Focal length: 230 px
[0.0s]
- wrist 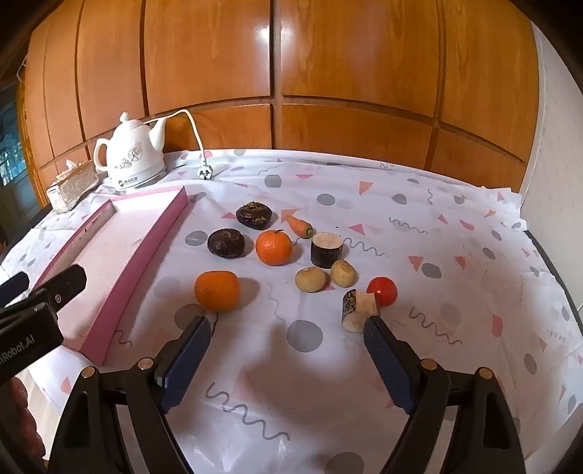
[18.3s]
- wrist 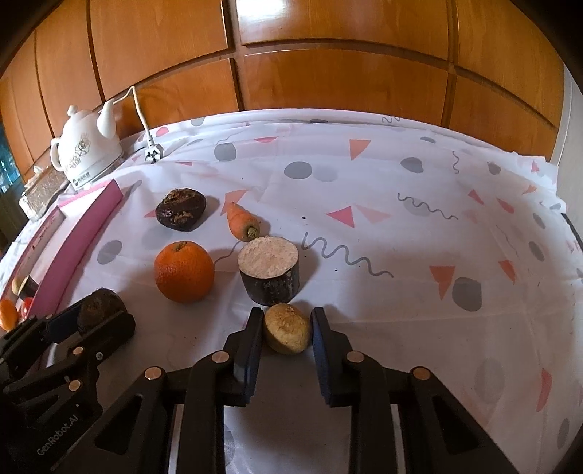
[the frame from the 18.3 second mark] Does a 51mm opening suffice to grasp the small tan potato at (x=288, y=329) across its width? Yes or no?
Yes

